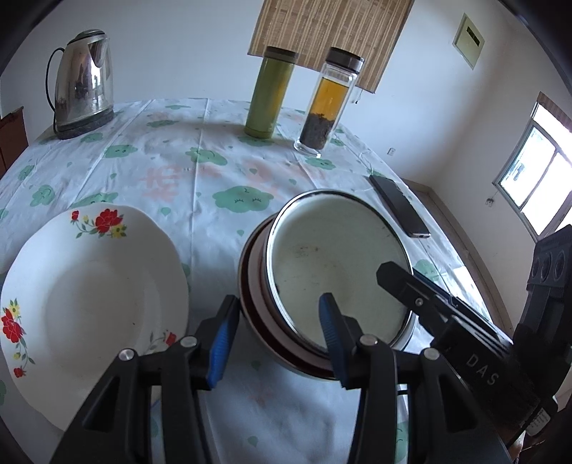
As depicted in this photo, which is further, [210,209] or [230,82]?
[230,82]

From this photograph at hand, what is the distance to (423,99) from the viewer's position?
1.567m

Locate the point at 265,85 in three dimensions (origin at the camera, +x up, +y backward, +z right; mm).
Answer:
(283, -313, -25)

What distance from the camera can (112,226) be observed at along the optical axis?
14.1 cm

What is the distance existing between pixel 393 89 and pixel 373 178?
1.961 metres

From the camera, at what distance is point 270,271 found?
0.342 ft

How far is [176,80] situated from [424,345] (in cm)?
184.1

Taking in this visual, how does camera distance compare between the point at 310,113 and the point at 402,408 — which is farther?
the point at 310,113

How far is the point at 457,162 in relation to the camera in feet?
7.182

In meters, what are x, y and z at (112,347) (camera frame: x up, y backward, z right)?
(-0.072, -0.105, -0.116)

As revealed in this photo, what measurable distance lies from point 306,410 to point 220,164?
1.009ft

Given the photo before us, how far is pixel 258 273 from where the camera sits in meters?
0.113

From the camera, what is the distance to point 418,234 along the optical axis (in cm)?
32.2

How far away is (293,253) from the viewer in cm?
15.5

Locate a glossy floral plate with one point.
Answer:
[89, 285]

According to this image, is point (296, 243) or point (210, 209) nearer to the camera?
point (296, 243)

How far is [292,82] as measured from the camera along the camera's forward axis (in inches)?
54.41

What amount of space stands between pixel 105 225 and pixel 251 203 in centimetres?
16.4
